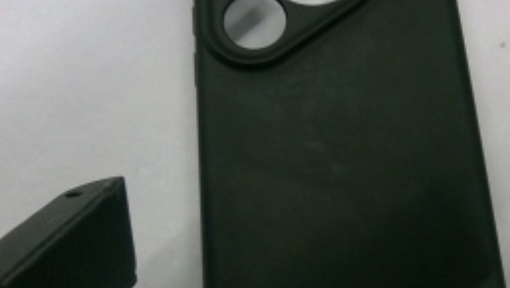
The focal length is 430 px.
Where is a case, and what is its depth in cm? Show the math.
Location: (348, 211)
Edge pixels: (198, 166), (482, 156)
Size in the image = √((482 − 198)² + (166 − 156)²) = 284 px
Real size ≈ 8.0 cm
Depth = focal length × real size ÷ size in the image = 430 × 8.0 ÷ 284 = 12.1 cm
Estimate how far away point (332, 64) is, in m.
0.126
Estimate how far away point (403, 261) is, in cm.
11.4
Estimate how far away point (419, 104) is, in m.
0.124
